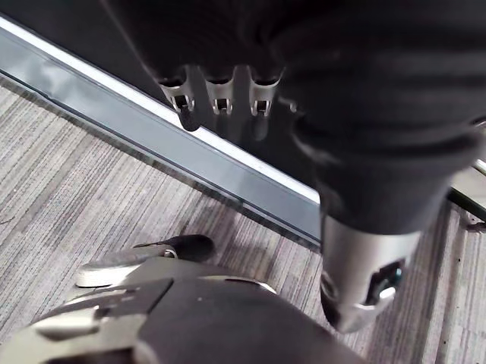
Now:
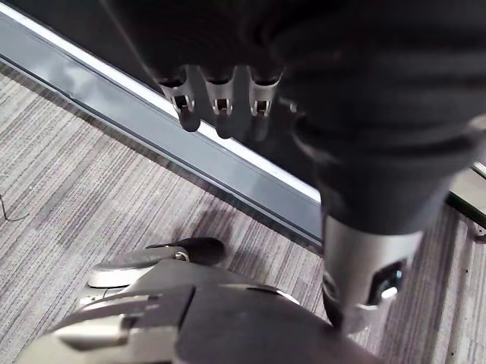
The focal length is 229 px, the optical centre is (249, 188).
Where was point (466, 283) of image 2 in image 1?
[458, 272]
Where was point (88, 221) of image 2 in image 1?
[74, 222]
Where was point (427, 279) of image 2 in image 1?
[418, 269]
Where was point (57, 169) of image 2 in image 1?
[41, 171]
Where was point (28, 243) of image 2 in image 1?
[14, 246]
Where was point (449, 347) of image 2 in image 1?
[441, 336]
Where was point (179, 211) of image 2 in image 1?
[167, 209]
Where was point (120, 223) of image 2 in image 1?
[106, 223]
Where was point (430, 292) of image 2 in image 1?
[422, 282]
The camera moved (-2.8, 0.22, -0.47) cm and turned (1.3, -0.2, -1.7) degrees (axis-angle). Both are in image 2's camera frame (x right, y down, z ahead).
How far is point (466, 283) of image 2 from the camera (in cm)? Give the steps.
Same point in image 1: (458, 272)
Lens distortion: small
Corrected for the turn = (458, 272) rotated by (-1.3, 0.2, 1.7) degrees = (459, 285)
Parallax in x = 459 − 466 = -7 px, too small to triangulate
Depth by eye ≈ 68.0 cm
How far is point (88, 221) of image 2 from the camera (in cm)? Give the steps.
Same point in image 1: (74, 222)
Lens distortion: small
Corrected for the turn = (74, 222) rotated by (-1.3, 0.2, 1.7) degrees = (74, 222)
Parallax in x = 74 − 88 = -14 px
Pixels from centre = 74 − 249 = -175 px
Depth = (focal length × move right − pixels from centre × move ahead) ÷ parallax = (229 × (-2.8) − (-175) × (-0.47)) ÷ (-14) = (-641.2 − 82.25) ÷ (-14) = -723.45 ÷ (-14) = 51.7 cm
